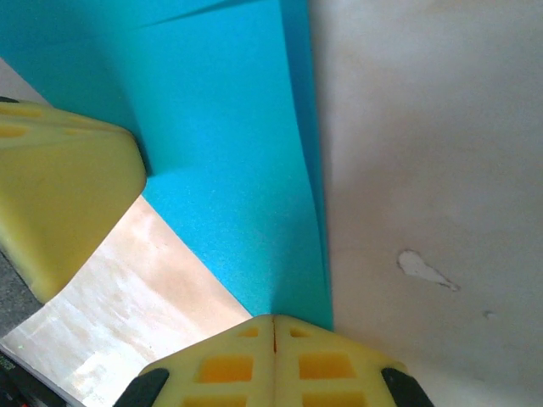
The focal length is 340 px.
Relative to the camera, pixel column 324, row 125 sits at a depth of 6.1cm.
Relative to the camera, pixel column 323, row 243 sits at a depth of 7.2cm.
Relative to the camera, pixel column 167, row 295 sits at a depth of 11.7cm.
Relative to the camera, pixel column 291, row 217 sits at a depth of 7.2cm.
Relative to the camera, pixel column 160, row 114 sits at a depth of 7.8cm.
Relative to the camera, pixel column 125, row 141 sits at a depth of 8.2cm.
